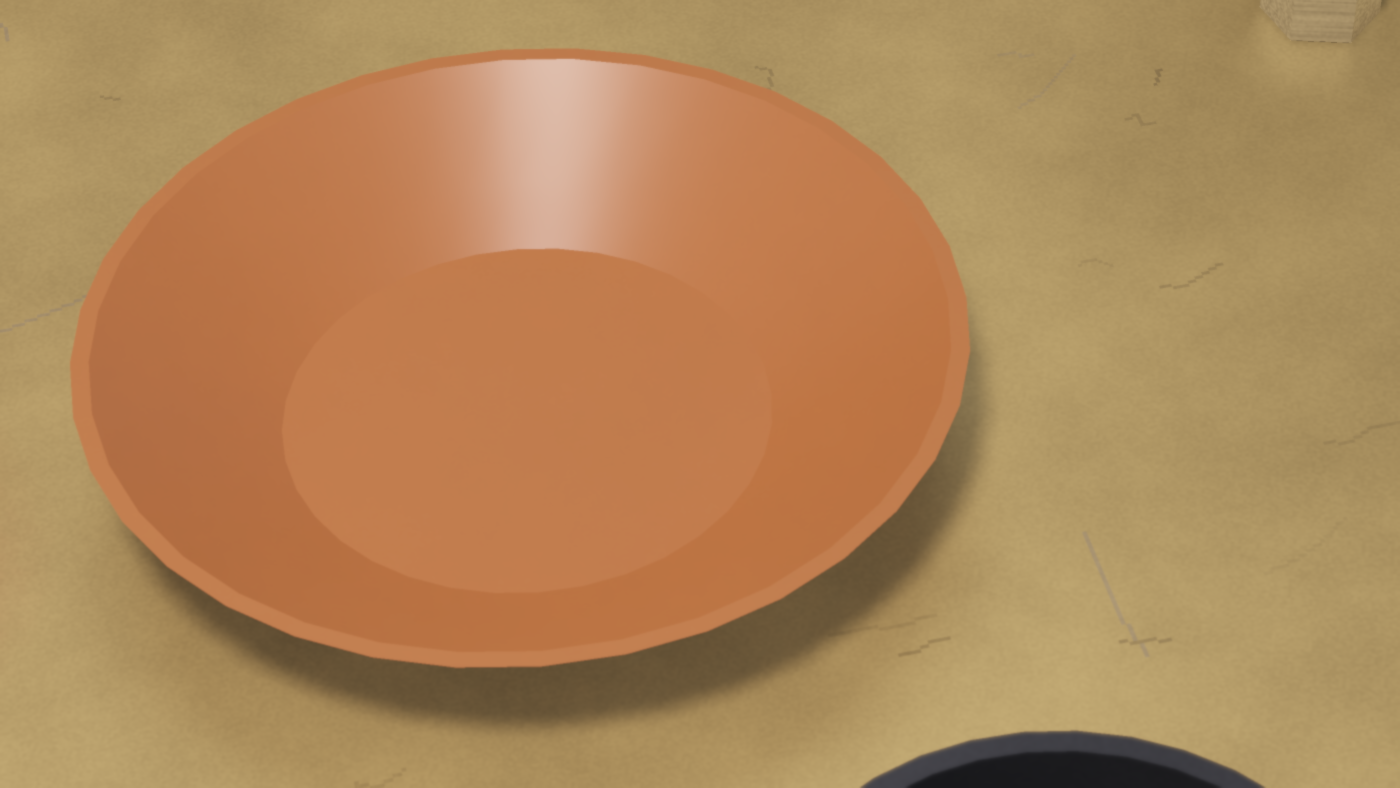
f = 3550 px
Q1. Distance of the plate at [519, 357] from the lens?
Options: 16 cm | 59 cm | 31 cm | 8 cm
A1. 59 cm

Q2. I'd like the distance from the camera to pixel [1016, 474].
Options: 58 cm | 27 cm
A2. 58 cm

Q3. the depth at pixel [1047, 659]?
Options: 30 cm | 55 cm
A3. 55 cm

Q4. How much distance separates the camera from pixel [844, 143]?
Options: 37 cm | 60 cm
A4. 60 cm

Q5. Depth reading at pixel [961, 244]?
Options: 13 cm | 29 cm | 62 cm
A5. 62 cm

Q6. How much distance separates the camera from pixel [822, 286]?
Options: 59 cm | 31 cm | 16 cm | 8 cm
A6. 59 cm

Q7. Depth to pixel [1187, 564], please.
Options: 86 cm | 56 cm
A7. 56 cm

